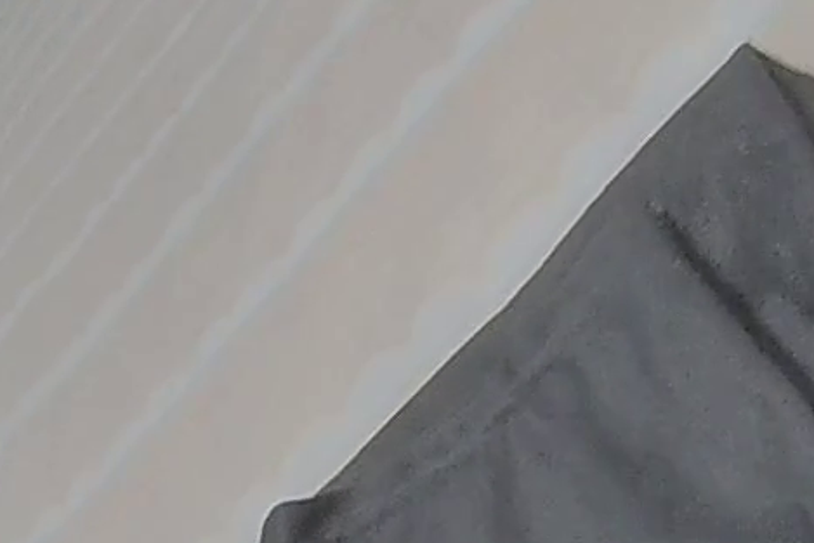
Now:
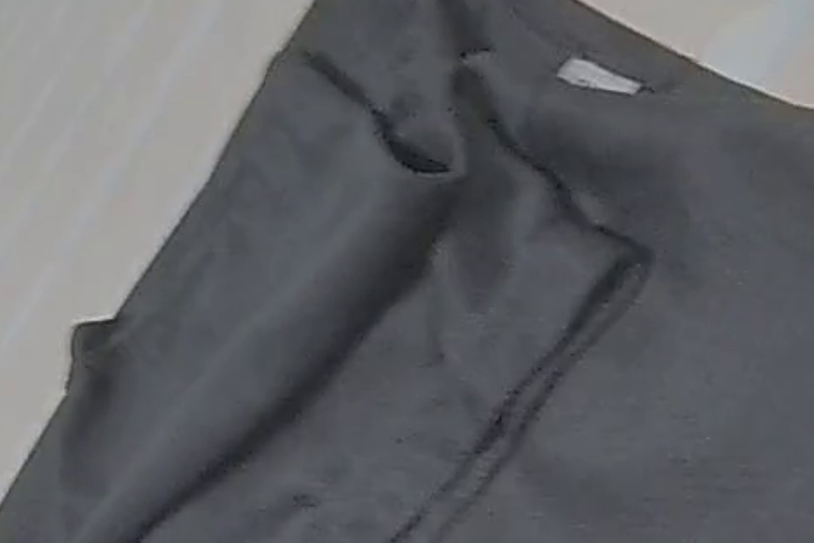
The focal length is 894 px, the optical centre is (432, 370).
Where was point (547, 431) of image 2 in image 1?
out of view
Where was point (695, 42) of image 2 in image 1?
out of view
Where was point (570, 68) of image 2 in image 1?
out of view
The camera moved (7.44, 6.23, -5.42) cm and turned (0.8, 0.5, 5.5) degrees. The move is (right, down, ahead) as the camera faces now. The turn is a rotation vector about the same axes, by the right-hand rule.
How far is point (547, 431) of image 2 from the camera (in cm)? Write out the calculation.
Match in image 1: out of view, so can't triangulate
Depth by eye: about 15.8 cm
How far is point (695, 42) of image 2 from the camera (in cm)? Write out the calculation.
Match in image 1: out of view, so can't triangulate
Depth by eye: about 17.4 cm
